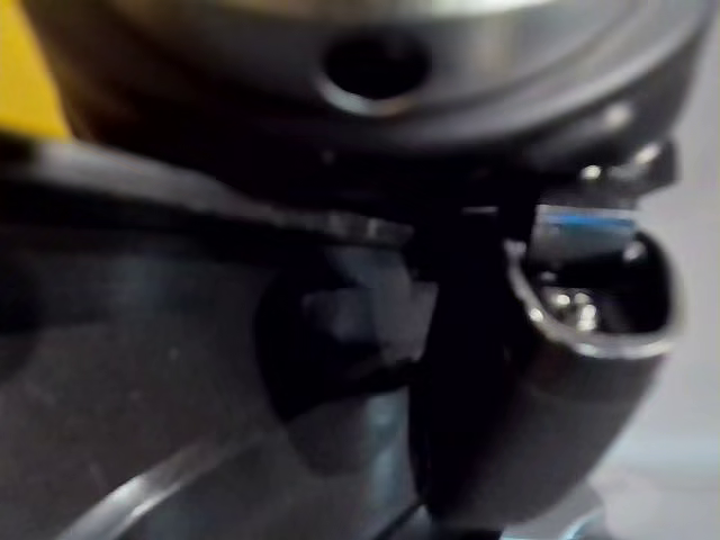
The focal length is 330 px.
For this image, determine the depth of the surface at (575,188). I'd estimate 4.8 centimeters.
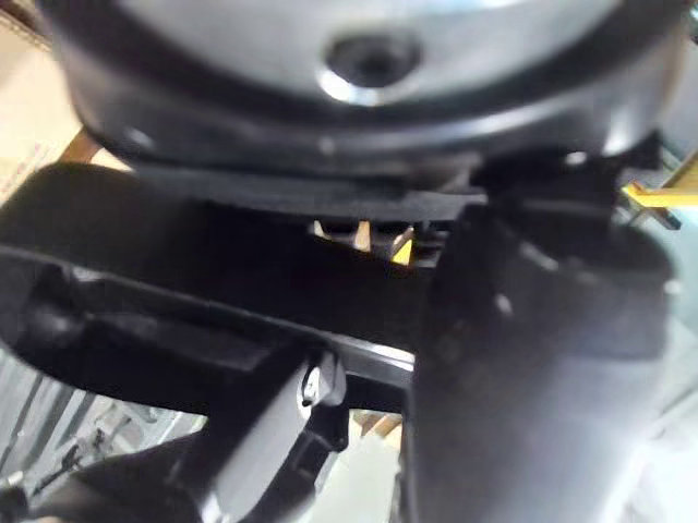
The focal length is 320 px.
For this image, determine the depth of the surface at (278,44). I'd estimate 4.1 centimeters.
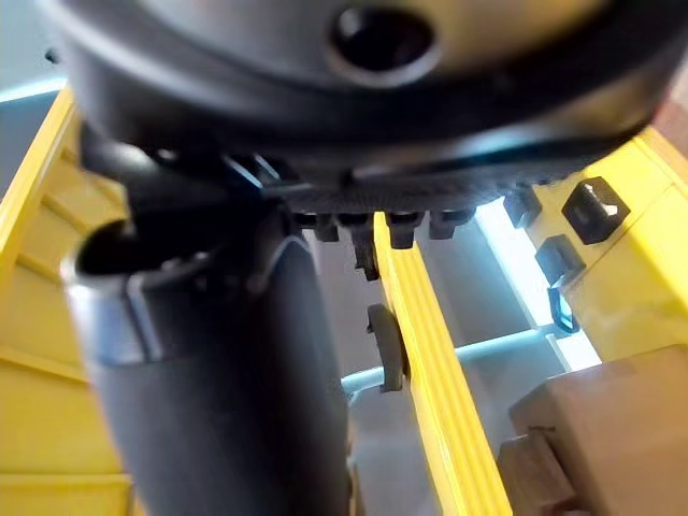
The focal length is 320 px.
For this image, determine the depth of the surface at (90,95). I'd estimate 5.1 centimeters.
